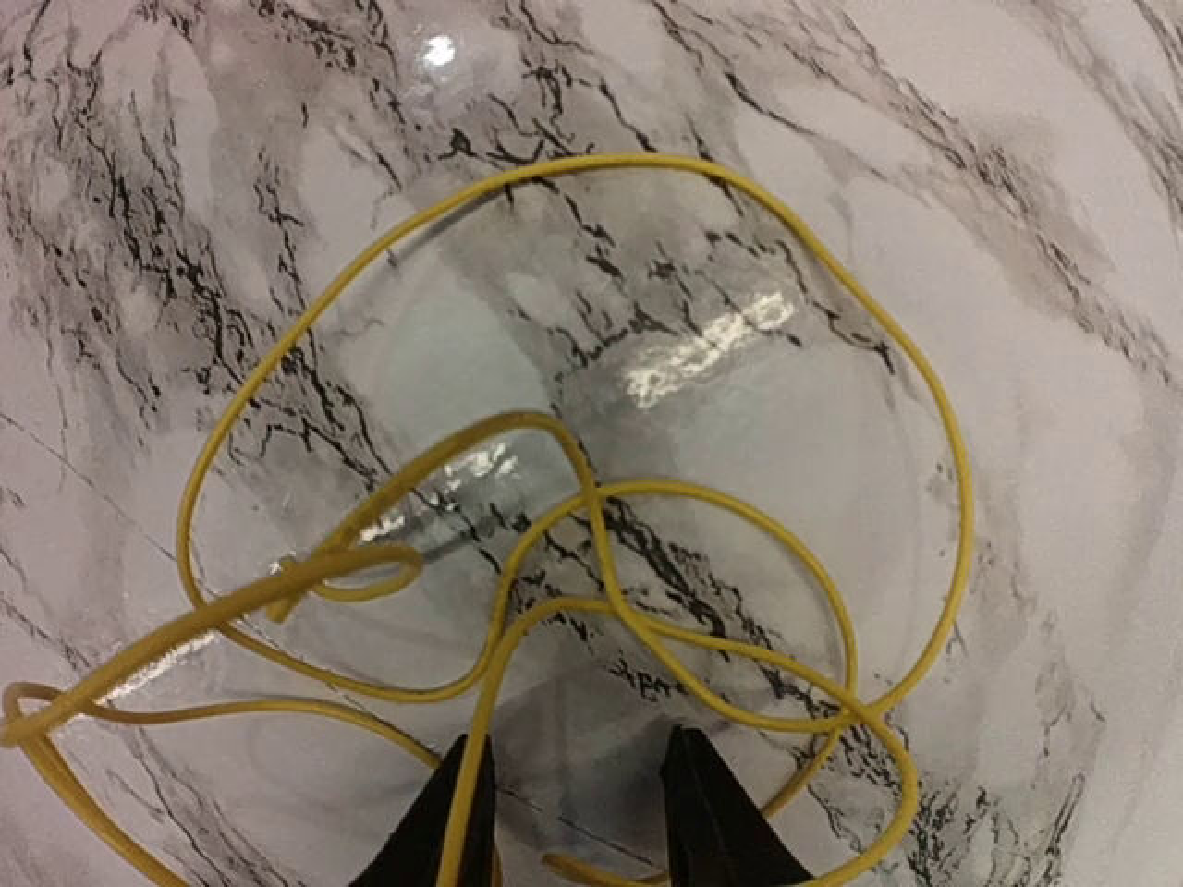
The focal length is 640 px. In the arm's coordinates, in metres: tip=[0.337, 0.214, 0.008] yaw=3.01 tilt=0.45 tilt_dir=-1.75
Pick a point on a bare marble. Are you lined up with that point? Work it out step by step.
Bare marble: at (204, 152)
Spot straight below the gripper: (582, 758)
Offset right in the picture ≈ -0.067 m
Offset up in the picture ≈ 0.104 m
Picture right, in the arm's axes = (cos(yaw), sin(yaw)) = (cos(3.01), sin(3.01)) = (-0.991, 0.131)
Picture up, in the arm's axes = (-sin(yaw), cos(yaw)) = (-0.131, -0.991)
Move = offset right · picture right + offset up · picture up = -0.067 · (-0.991, 0.131) + 0.104 · (-0.131, -0.991) = (0.053, -0.112) m
New position = tip + move = (0.337, 0.214) + (0.053, -0.112) = (0.390, 0.102) m
Distance to move = √(0.053² + (-0.112)²) = 0.124 m
Lined up (within 0.02 m)? 0.124 ≥ 0.02, so no
